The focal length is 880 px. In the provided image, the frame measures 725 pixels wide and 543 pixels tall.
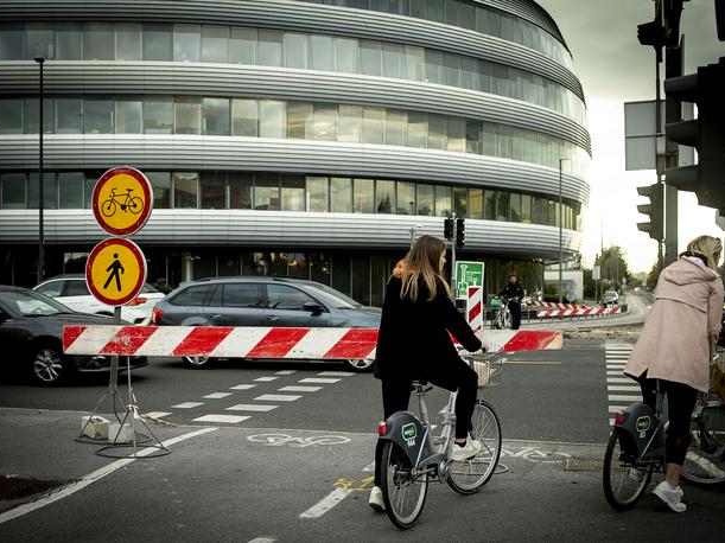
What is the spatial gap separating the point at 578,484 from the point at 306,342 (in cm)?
310

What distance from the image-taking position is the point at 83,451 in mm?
8181

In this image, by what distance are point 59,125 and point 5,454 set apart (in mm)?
35708

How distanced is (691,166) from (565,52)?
5113cm

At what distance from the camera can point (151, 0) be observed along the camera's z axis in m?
40.5

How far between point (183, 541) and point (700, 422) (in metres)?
3.94

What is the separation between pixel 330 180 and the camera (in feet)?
140

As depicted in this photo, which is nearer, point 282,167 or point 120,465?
point 120,465

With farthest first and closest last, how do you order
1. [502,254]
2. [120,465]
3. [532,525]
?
[502,254], [120,465], [532,525]

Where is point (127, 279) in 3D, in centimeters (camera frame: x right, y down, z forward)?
(-220, 7, 829)

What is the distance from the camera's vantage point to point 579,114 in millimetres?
55753

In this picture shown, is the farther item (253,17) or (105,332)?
(253,17)

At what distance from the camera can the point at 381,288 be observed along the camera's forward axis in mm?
45833

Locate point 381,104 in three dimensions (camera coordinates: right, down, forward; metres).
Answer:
(0.93, -8.19, 43.18)

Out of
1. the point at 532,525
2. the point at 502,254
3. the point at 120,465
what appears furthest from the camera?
the point at 502,254

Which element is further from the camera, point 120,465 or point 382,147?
point 382,147

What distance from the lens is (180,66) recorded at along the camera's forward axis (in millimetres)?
40653

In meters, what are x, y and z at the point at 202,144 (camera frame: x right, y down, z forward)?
(-7.37, -5.87, 40.63)

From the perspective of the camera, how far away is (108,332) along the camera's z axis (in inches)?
345

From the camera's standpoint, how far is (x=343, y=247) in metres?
43.2

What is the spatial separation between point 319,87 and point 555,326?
16.3 metres

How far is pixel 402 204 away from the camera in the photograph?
44186 mm

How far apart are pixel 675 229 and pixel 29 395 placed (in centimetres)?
1010
